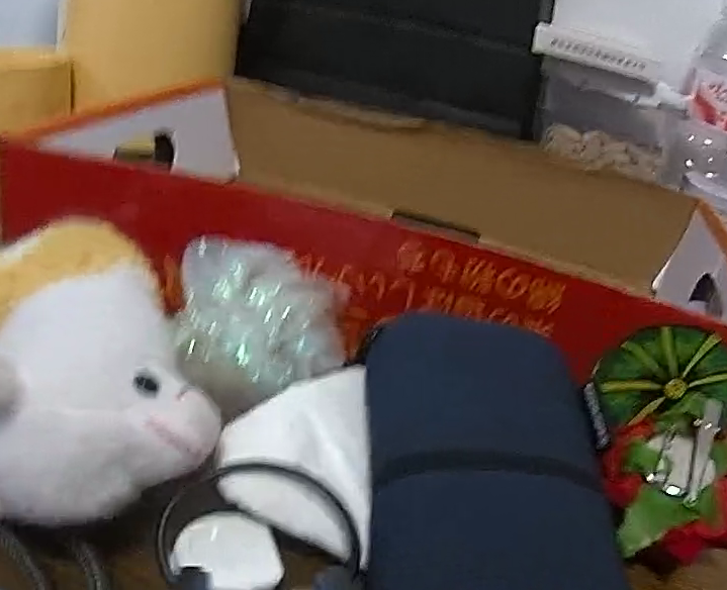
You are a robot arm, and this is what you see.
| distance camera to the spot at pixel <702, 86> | 23.3 inches. |
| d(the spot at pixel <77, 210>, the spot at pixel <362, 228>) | 4.8 inches. |
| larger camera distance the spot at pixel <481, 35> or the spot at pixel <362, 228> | The spot at pixel <481, 35>. |
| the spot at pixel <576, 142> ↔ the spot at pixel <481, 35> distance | 4.5 inches. |
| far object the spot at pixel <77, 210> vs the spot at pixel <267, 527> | The spot at pixel <77, 210>. |
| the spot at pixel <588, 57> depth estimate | 20.5 inches. |
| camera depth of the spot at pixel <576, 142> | 22.5 inches. |
